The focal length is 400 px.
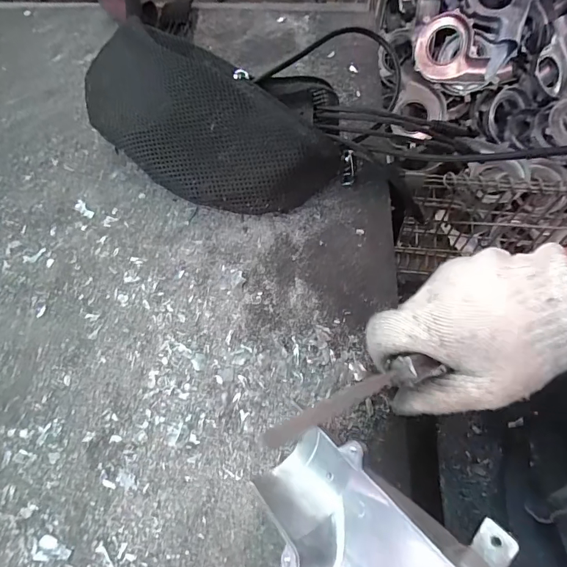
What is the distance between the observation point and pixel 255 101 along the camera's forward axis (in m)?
0.34

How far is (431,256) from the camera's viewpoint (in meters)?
0.97

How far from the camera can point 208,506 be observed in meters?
0.27

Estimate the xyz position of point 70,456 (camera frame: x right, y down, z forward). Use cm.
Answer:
(-15.1, 12.3, 28.5)

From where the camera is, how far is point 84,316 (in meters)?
0.33

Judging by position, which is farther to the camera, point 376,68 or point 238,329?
point 376,68

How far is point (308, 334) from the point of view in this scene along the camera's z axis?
32.0 cm

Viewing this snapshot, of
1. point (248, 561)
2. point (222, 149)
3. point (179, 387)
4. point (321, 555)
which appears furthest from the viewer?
point (222, 149)

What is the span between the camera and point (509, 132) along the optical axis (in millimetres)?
1062

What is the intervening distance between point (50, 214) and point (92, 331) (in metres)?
0.13

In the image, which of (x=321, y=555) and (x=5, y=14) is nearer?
(x=321, y=555)

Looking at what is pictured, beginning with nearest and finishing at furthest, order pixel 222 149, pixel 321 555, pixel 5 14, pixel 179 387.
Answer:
pixel 321 555 < pixel 179 387 < pixel 222 149 < pixel 5 14

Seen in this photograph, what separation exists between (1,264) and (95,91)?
181 mm

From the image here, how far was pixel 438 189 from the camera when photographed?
729mm

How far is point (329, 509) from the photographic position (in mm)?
233

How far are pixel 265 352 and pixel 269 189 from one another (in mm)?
140

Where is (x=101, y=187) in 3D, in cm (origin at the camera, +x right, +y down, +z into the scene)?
(-17.5, -9.3, 38.7)

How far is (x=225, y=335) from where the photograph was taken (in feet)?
1.05

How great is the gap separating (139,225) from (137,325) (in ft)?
0.32

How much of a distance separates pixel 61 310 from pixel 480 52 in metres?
1.13

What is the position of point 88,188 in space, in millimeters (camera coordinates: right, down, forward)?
(-187, -91, 386)

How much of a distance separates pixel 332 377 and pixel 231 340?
84 millimetres

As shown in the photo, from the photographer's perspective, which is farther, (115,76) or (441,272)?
(115,76)
